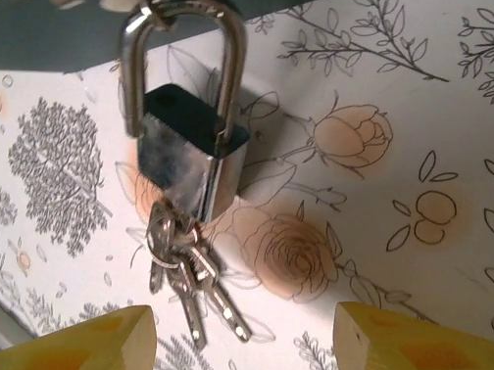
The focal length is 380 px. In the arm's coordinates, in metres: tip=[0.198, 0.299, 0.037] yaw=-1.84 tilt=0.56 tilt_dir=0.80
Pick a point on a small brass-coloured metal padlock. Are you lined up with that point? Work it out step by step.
Small brass-coloured metal padlock: at (186, 159)
Spot straight below the gripper: (282, 281)
Gap right in the image ≈ -0.017 m
Gap up in the image ≈ 0.039 m
Image right, in the arm's axes = (cos(yaw), sin(yaw)) = (cos(-1.84), sin(-1.84)) = (-0.266, -0.964)
Image up, in the arm's axes = (-sin(yaw), cos(yaw)) = (0.964, -0.266)
Move = gap right × image right + gap up × image up = -0.017 × (-0.266, -0.964) + 0.039 × (0.964, -0.266) = (0.042, 0.006) m
Target = tip + move = (0.198, 0.299) + (0.042, 0.006) = (0.240, 0.305) m
Distance to move = √(0.042² + 0.006²) = 0.042 m
Lined up (within 0.02 m)? 0.042 ≥ 0.02, so no
